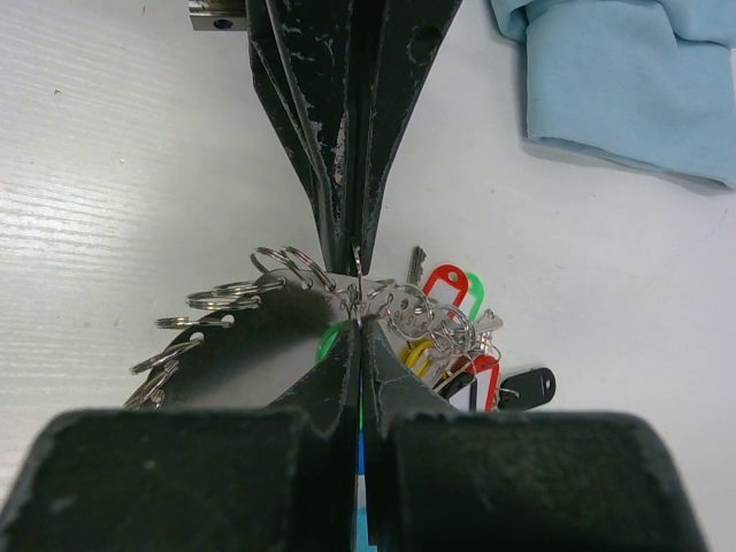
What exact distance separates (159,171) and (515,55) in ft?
0.84

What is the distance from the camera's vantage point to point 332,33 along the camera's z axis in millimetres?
99

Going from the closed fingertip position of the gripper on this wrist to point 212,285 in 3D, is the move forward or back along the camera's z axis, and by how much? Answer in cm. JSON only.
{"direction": "forward", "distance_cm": 5.0}

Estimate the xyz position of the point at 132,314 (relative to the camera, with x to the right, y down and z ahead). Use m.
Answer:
(-0.096, 0.015, 0.183)

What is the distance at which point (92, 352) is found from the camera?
0.17m

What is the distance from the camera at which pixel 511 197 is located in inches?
11.44

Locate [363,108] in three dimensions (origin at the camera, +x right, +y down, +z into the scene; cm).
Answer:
(-0.1, -4.4, 11.6)

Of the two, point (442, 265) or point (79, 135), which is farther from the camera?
point (442, 265)

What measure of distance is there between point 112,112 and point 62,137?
0.075 feet

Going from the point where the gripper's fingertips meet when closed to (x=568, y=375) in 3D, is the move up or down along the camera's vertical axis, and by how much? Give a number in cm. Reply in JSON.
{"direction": "down", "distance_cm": 4.6}

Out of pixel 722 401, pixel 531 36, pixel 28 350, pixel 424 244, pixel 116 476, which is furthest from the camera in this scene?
pixel 722 401

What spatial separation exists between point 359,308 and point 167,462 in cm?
12.0

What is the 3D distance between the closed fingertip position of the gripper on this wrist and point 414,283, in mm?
99

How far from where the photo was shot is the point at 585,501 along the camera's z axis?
0.03 m

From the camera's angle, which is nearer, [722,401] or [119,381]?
[119,381]

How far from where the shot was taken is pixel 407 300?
16.2 cm

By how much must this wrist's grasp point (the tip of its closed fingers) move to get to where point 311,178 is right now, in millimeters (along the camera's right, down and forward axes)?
(-18, -50, 3)

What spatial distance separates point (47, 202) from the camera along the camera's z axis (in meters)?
0.18

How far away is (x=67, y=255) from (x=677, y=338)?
0.40m

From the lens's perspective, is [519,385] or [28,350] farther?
[519,385]

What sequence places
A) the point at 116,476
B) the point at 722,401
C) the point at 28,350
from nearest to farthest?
the point at 116,476
the point at 28,350
the point at 722,401

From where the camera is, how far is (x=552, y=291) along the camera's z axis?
292mm

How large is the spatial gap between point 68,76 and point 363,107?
151 millimetres

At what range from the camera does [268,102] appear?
15.3cm

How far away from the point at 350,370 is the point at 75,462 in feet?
0.23

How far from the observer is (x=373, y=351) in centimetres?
11.2

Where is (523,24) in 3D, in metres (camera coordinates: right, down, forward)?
(0.107, -0.174, 0.306)
